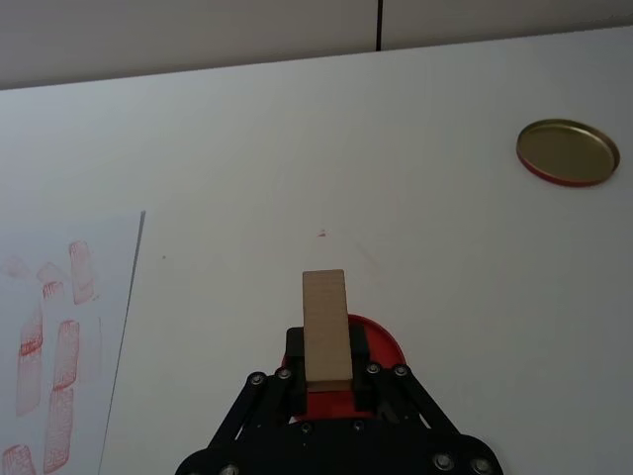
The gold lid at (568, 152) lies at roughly 27.1 cm from the camera.
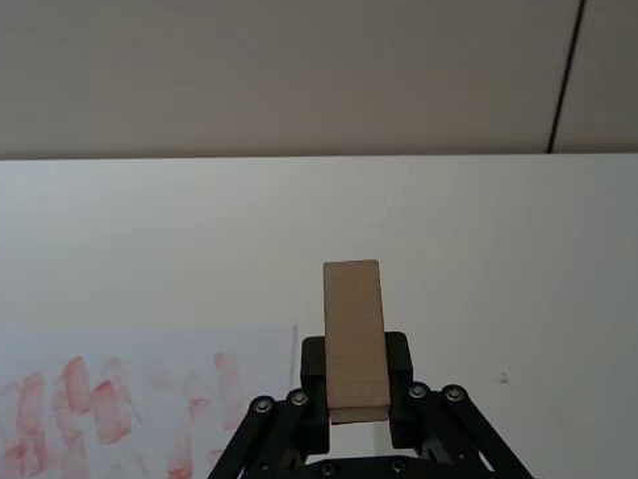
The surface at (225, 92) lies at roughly 41.8 cm from the camera.
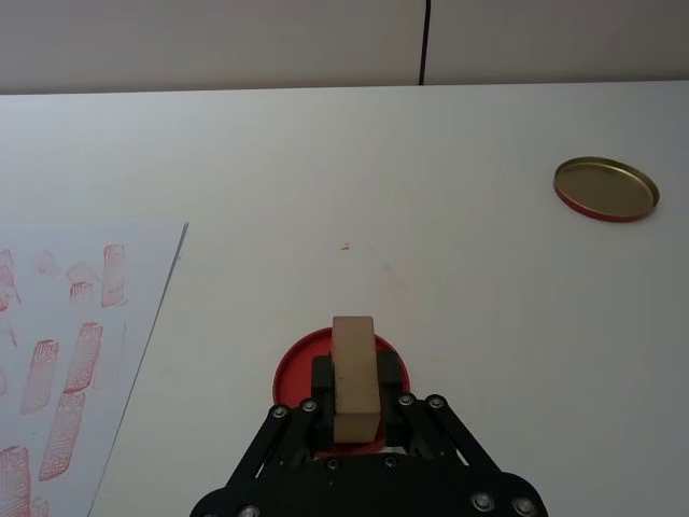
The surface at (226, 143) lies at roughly 34.3 cm from the camera.
